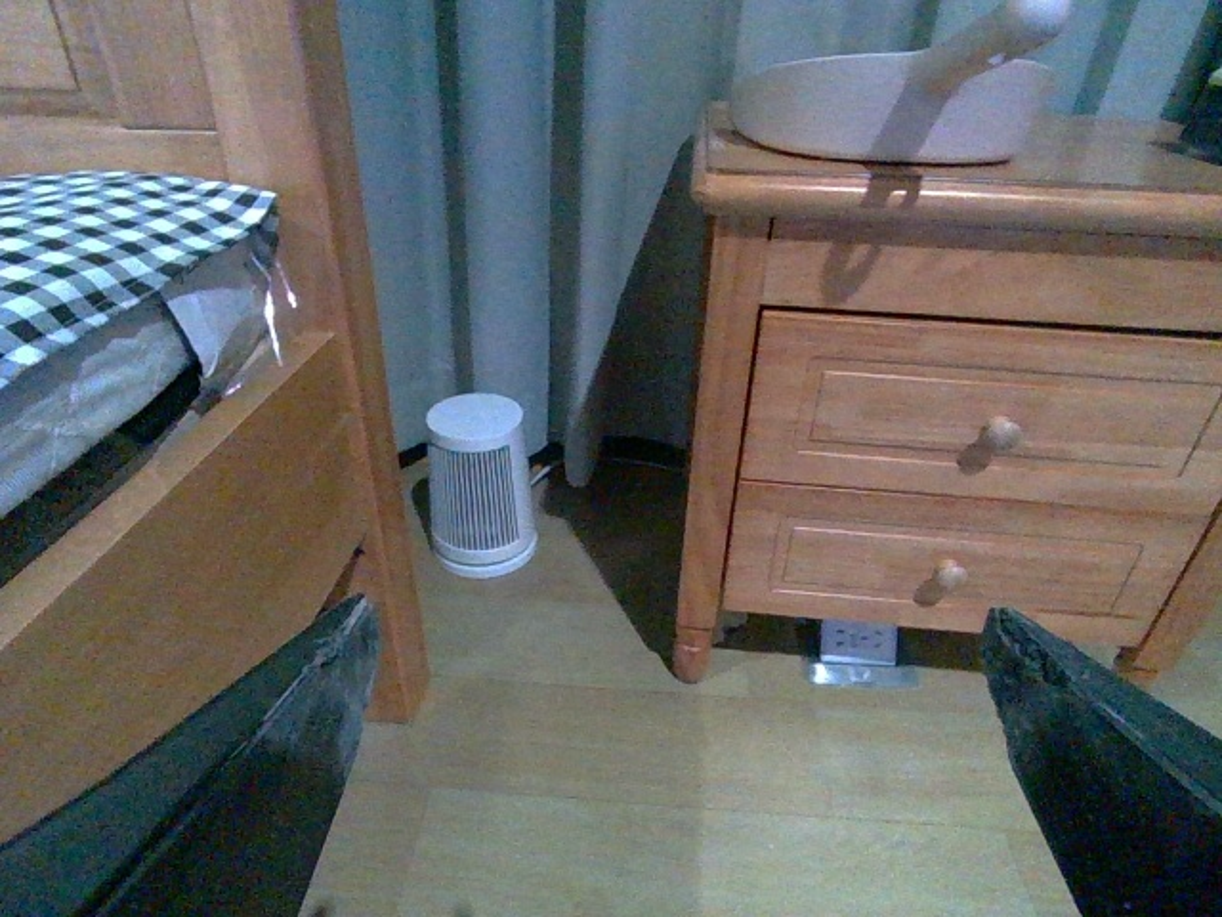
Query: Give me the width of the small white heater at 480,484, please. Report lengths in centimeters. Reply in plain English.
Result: It measures about 11.3 centimeters.
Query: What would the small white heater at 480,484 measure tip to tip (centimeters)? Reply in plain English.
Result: Around 21.8 centimeters, longest side.
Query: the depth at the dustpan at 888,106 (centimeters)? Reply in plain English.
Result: It's about 50.3 centimeters away.
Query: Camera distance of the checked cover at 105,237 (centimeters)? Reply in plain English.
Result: Roughly 34.6 centimeters.
